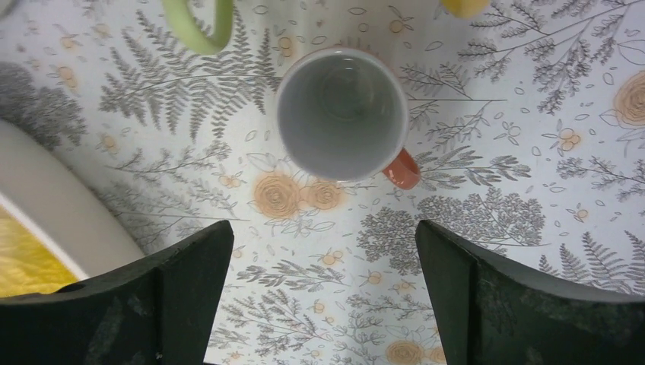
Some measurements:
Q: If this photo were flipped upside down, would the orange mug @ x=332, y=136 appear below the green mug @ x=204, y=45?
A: no
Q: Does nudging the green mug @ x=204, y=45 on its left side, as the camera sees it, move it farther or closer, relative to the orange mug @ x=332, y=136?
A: closer
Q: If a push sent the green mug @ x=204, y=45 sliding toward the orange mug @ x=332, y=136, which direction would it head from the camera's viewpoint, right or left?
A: right
